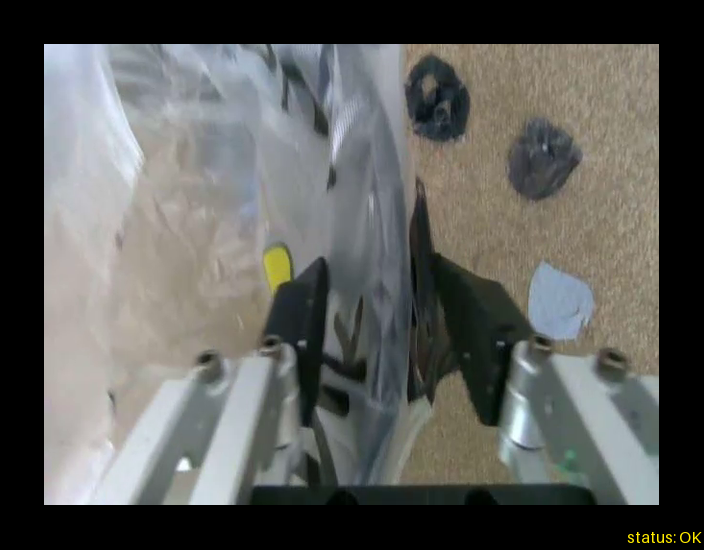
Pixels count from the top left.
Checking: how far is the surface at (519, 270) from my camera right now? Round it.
Depth: 12 inches.

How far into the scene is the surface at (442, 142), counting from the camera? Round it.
14 inches from the camera.

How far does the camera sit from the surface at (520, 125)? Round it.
It's roughly 13 inches from the lens.

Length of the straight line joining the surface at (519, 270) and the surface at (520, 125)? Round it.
Around 4 inches, point to point.

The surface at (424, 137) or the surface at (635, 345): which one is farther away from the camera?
I think the surface at (424, 137).

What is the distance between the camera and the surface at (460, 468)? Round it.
Its depth is about 12 inches.

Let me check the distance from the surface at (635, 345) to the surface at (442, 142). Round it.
Around 9 inches.

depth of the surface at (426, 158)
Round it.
Depth: 14 inches.

